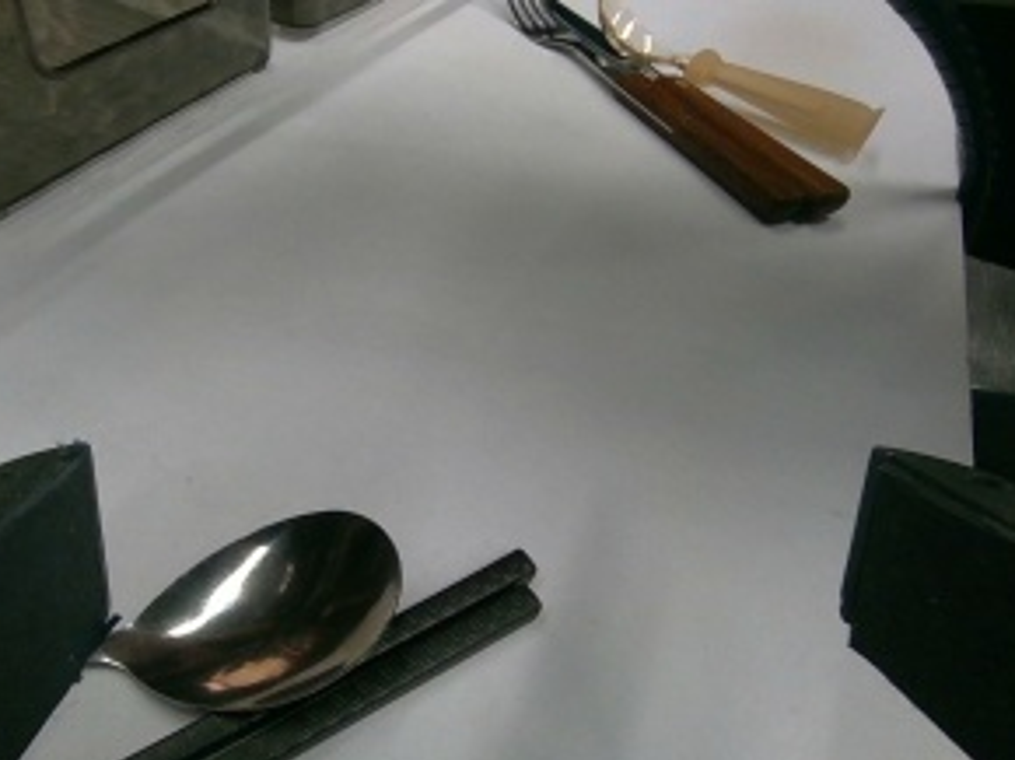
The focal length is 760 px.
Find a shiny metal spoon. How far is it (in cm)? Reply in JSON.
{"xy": [267, 607], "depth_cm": 13.6}
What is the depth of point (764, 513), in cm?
18.1
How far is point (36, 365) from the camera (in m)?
0.18
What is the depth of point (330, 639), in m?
0.13
